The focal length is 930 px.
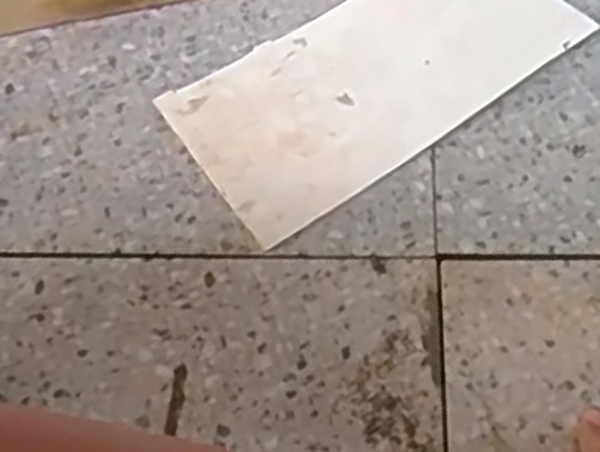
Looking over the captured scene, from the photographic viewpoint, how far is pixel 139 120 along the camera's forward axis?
1.916 feet

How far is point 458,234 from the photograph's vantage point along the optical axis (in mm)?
530

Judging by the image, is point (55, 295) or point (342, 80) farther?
point (342, 80)

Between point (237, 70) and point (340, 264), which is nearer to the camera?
point (340, 264)

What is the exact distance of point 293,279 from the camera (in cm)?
52.2

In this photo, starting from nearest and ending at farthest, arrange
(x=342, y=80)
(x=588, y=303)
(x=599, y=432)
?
(x=599, y=432)
(x=588, y=303)
(x=342, y=80)

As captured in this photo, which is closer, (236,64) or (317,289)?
(317,289)

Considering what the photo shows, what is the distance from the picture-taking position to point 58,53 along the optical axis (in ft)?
2.023

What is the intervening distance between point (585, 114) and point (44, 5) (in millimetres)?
356

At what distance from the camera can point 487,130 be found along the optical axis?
0.564 meters

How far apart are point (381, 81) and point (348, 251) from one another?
0.397 feet

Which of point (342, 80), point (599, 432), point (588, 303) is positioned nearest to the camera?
point (599, 432)

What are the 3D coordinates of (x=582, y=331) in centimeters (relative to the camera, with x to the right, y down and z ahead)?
(15.1, 5.6, 49.4)

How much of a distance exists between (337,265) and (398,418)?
9.4 cm

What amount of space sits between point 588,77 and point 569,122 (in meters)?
0.038

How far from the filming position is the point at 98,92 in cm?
59.8

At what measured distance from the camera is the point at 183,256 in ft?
1.752

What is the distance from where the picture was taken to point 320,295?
0.517 m

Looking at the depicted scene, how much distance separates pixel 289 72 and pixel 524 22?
0.159 meters

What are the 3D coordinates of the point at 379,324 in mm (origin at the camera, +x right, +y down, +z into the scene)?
(43, 53, 505)

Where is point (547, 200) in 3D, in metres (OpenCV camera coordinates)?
(0.145, -0.015, 0.538)

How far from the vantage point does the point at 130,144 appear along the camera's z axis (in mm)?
575

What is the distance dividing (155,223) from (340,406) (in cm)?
15.4
